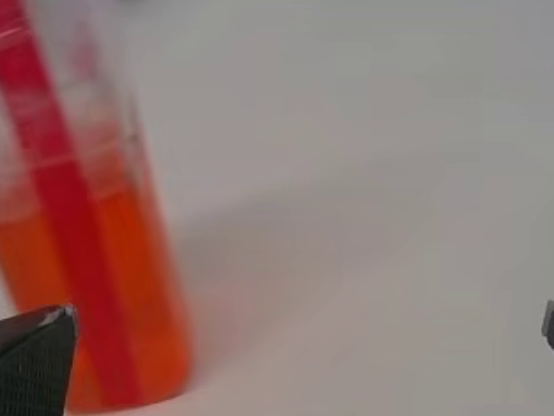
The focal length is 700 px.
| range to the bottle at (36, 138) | 0.17 metres |
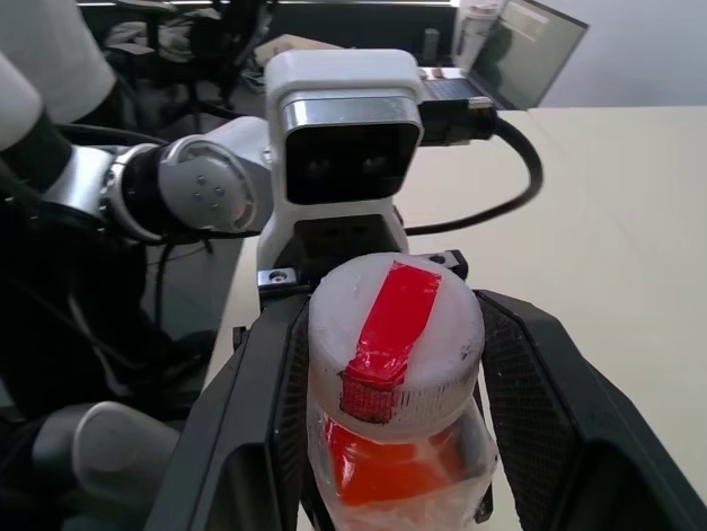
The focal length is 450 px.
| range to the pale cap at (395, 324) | 0.09 metres |
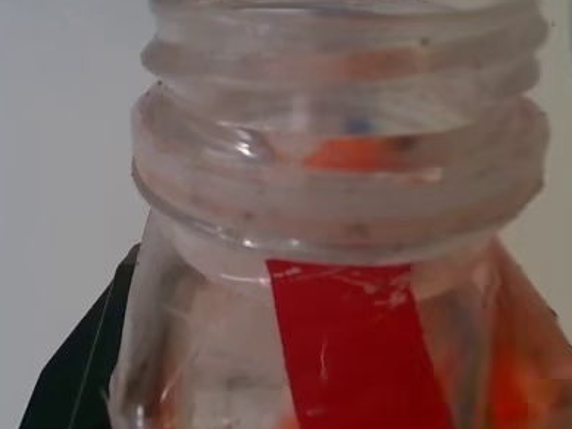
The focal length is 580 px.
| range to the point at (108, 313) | 0.07 metres |
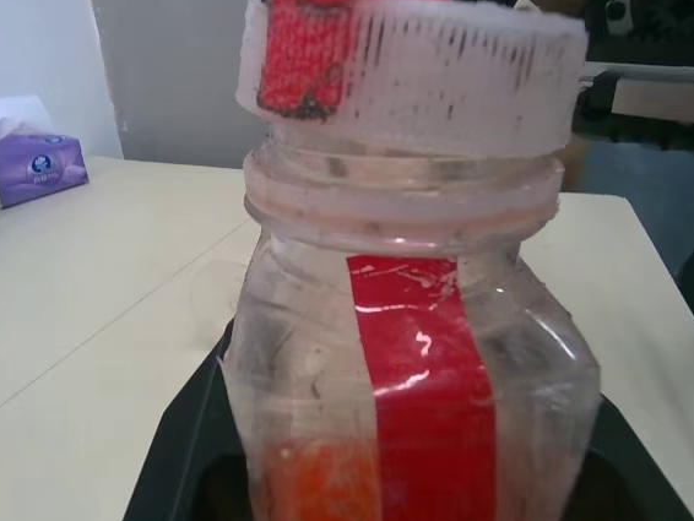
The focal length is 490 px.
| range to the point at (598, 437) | 0.07 metres |
